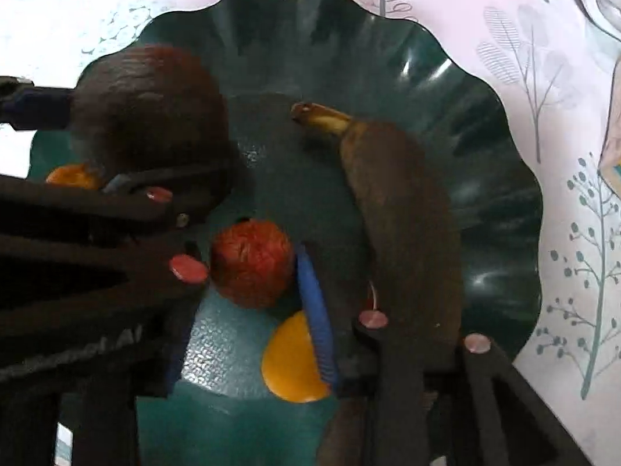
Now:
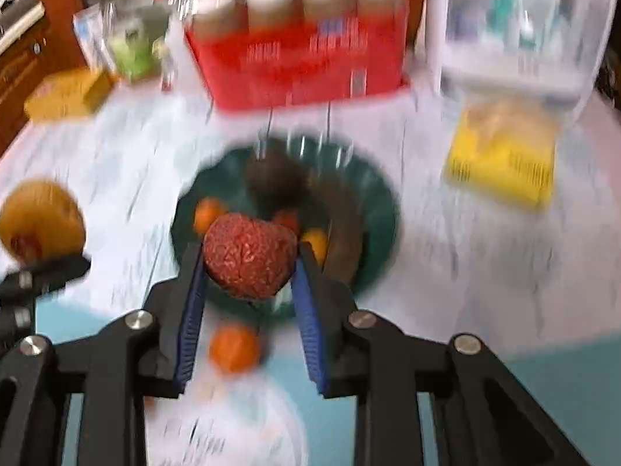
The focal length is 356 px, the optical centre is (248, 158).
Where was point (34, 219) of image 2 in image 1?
moved
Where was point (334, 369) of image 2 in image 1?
on the gripper
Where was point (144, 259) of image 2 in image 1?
out of view
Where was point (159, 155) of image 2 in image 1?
[55, 38]
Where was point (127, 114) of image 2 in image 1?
out of view
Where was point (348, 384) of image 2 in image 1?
on the gripper
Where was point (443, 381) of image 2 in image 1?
on the gripper
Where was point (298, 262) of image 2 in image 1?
on the gripper
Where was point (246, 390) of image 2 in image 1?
out of view
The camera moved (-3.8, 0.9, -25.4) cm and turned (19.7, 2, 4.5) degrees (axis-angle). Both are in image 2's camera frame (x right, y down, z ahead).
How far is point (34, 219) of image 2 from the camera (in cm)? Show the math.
In image 1: it moved, so can't triangulate
Depth ~ 15.6 cm
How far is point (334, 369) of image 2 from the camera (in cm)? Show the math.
In image 1: it moves with the camera, so can't triangulate
Depth ~ 6.3 cm
